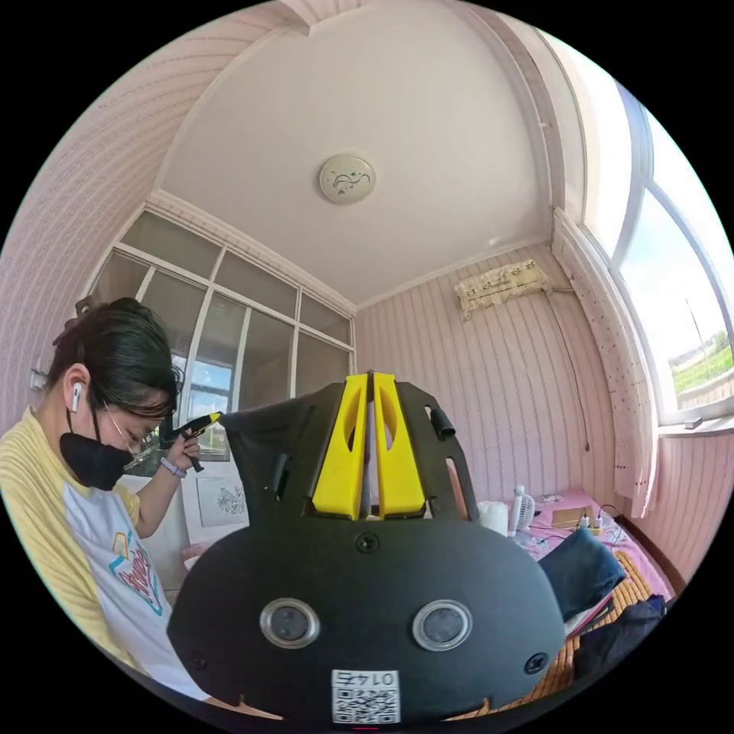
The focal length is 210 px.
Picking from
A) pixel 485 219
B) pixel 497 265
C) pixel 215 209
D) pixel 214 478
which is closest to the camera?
pixel 214 478

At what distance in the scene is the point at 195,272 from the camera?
1316 mm

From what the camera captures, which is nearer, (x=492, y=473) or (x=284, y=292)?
(x=492, y=473)

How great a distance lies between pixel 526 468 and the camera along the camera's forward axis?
52.89 inches

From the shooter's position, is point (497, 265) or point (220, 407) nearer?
point (220, 407)

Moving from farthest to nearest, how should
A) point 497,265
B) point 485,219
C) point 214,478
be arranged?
point 497,265
point 485,219
point 214,478

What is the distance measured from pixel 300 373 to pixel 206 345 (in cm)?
95.3

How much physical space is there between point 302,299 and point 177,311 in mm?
1300

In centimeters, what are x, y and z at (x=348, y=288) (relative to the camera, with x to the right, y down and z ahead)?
(-21.9, -105.7, 250.2)

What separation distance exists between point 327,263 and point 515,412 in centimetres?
230.5

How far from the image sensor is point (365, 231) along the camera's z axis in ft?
5.675

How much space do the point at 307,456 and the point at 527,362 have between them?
2.007m

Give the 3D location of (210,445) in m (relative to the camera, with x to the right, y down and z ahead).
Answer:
(-1.057, 0.477, 1.188)

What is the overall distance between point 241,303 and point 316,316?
2.925 ft

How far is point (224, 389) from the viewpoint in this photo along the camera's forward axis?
1454mm

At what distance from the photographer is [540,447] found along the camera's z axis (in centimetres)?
131.3

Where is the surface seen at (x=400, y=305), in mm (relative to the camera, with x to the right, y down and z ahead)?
(409, -832, 2473)

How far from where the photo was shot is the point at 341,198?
4.428ft

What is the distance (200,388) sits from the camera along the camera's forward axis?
1.300m

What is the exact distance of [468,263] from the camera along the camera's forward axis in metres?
2.036

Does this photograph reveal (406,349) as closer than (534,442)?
No

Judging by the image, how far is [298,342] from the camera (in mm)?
2118
